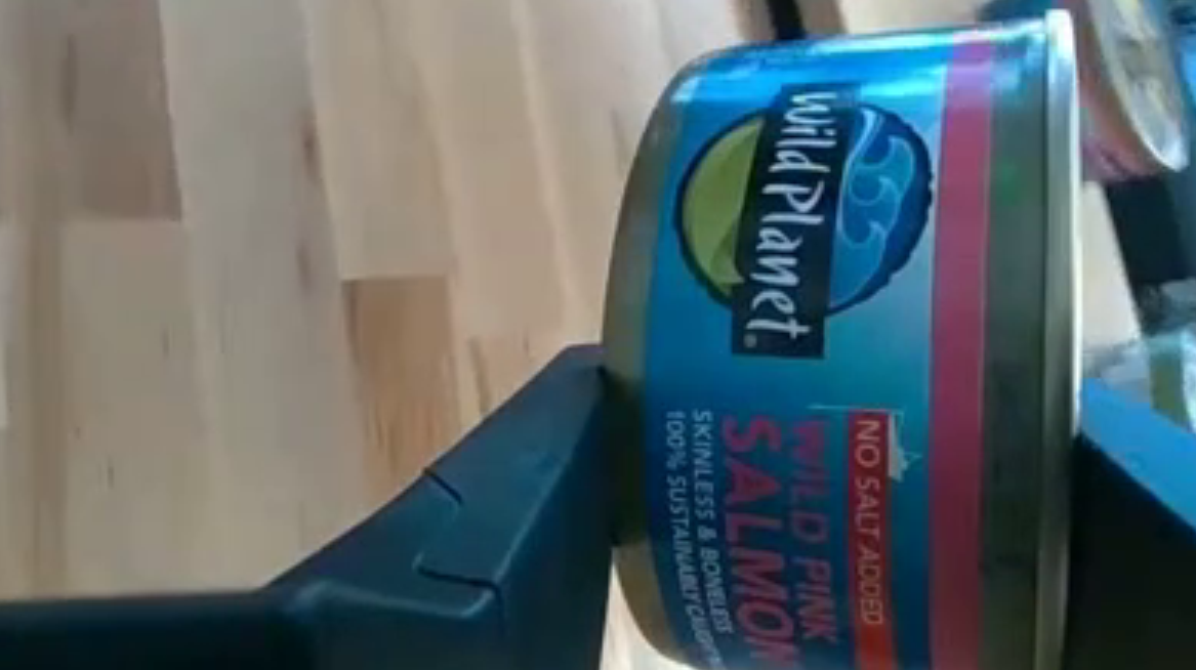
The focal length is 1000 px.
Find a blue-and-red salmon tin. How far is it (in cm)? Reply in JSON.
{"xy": [847, 373], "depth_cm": 8.6}
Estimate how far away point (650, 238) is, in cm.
9.6
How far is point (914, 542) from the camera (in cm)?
8.6
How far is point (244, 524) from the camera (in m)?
0.259
